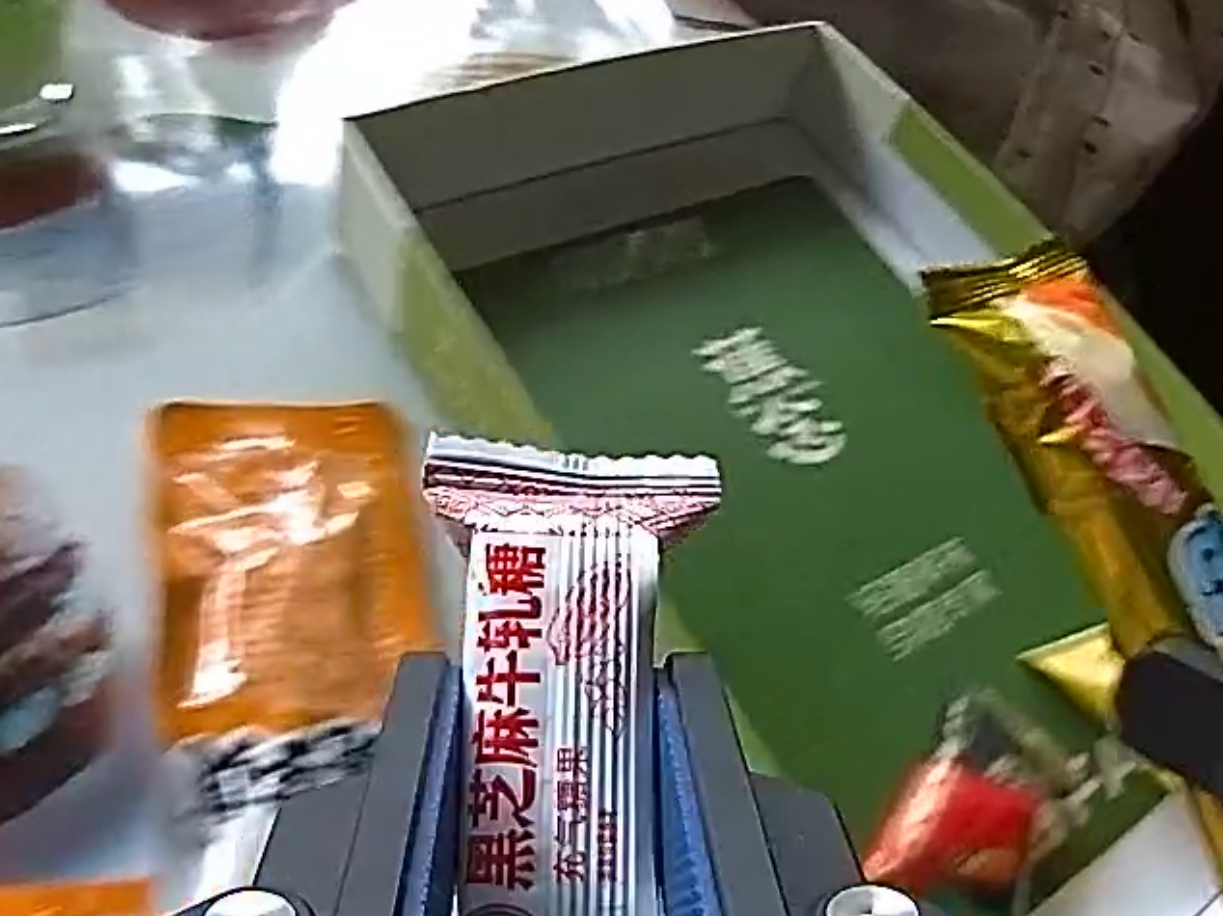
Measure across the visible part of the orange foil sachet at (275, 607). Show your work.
Real size: about 5.1 cm
Endpoints: (159, 611), (427, 603)
Size in the image = sqrt((427 - 159)^2 + (611 - 603)^2) = 268 px
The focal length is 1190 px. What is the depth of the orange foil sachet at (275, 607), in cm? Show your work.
Distance = focal length * real size / size in the image = 1190 * 5.1 / 268 = 22.6 cm
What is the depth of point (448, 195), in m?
0.287
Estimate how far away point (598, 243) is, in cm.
29.5
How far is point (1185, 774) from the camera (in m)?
0.144
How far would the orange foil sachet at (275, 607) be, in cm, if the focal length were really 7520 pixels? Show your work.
Distance = focal length * real size / size in the image = 7520 * 5.1 / 268 = 143.1 cm
